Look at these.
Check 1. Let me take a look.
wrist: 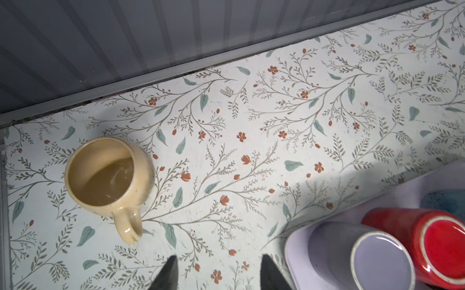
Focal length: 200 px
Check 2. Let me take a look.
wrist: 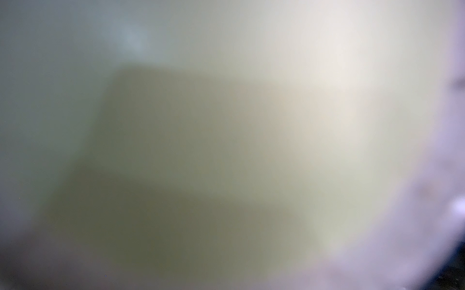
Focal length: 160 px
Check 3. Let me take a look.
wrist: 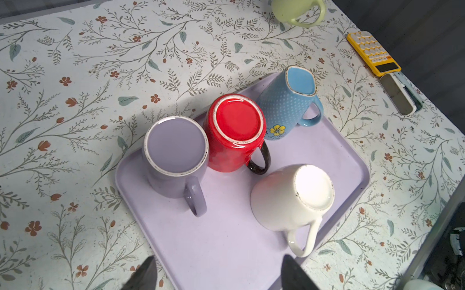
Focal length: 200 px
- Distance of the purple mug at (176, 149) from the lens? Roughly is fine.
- 22 cm.
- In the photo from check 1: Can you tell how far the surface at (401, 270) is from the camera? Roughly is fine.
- 23 cm.
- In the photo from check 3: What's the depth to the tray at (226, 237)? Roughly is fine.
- 28 cm.
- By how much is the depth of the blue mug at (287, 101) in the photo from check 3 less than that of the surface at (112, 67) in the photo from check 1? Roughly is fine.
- 6 cm.
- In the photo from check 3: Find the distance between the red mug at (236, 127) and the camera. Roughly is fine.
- 26 cm.
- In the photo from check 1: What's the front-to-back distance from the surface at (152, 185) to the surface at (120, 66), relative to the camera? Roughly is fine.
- 9 cm.
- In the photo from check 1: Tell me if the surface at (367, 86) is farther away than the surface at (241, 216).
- Yes.
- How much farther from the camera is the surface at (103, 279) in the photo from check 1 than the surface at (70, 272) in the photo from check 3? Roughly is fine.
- 5 cm.
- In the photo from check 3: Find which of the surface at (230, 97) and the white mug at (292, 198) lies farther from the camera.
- The surface at (230, 97).
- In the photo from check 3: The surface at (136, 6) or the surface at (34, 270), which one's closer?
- The surface at (34, 270).
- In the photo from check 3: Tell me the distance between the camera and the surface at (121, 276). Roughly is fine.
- 23 cm.
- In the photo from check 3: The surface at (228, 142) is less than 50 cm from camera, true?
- Yes.
